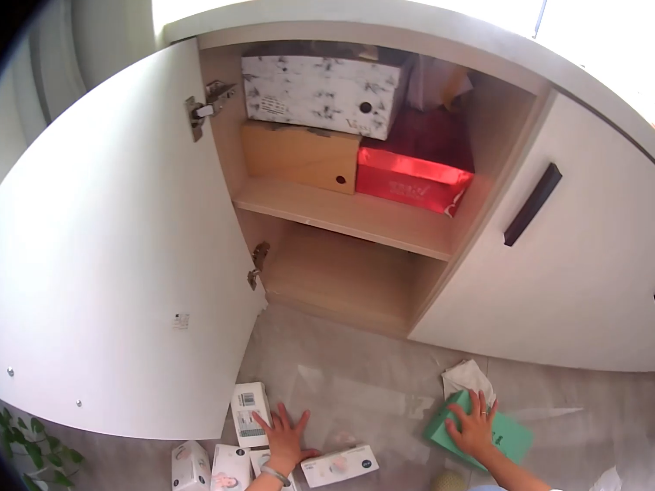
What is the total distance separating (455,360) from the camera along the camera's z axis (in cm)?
64.0

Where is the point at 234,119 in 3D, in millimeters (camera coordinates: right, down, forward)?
(-160, -207, 390)

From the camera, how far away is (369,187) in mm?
453

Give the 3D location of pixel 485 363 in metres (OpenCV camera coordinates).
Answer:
(0.452, 0.344, 0.623)

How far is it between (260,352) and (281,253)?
0.285m

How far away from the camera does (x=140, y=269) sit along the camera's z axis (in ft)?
1.138

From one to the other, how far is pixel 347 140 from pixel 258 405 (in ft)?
1.916

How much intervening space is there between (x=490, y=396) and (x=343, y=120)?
2.430 feet

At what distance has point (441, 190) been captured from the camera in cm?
40.2

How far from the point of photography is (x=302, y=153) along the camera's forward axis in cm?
42.0

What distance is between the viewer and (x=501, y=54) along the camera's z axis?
0.141 meters

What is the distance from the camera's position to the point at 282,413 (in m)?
0.559

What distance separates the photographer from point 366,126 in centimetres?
36.6

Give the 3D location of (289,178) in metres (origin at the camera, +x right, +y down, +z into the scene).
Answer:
(-0.071, -0.122, 0.479)

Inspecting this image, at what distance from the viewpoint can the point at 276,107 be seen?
1.273 ft

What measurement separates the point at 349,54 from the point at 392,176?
213 mm

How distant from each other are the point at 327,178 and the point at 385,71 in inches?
8.18

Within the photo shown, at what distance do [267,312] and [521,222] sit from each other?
2.196 ft
